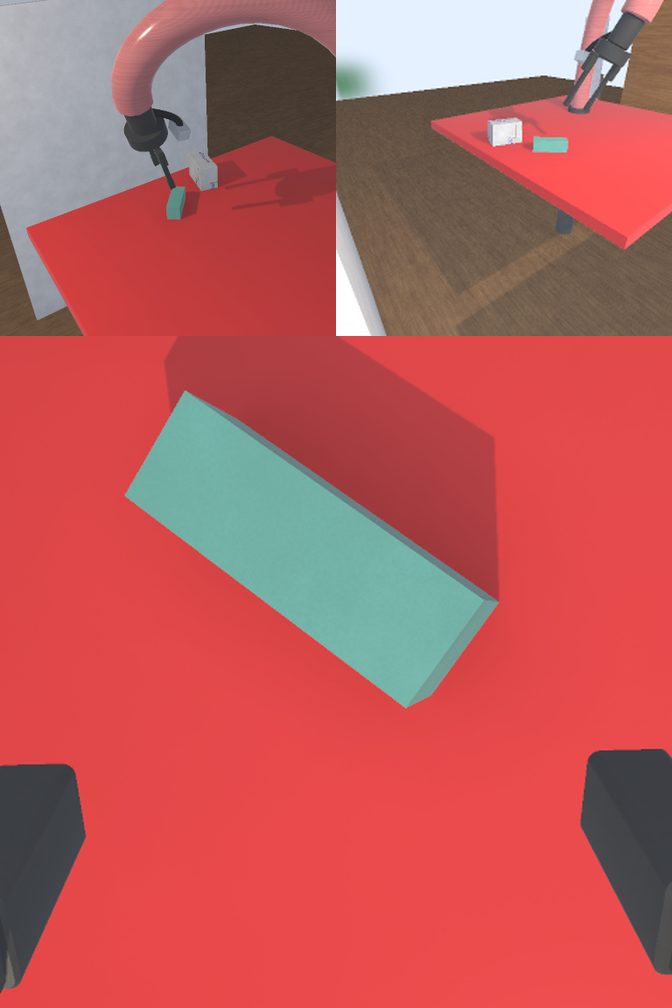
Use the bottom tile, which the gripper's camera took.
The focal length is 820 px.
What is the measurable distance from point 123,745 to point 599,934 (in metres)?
0.148

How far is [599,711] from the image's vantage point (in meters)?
0.213

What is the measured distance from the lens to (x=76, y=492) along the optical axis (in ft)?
0.834

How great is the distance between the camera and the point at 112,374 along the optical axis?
24.8cm

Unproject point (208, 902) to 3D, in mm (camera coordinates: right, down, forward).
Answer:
(-39, 70, 250)

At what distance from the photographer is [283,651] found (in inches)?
9.34

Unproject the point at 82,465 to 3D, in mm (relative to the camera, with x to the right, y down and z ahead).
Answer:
(-79, -64, 253)

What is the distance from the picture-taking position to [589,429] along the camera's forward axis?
0.685 feet

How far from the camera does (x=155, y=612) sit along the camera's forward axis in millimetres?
249

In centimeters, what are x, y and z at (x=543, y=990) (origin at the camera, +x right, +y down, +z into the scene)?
(5.6, 8.6, 22.2)

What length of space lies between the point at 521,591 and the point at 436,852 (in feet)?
0.247

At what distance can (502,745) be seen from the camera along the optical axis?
8.68 inches

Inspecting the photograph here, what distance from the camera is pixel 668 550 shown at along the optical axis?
205 millimetres

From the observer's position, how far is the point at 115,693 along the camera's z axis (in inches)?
10.04
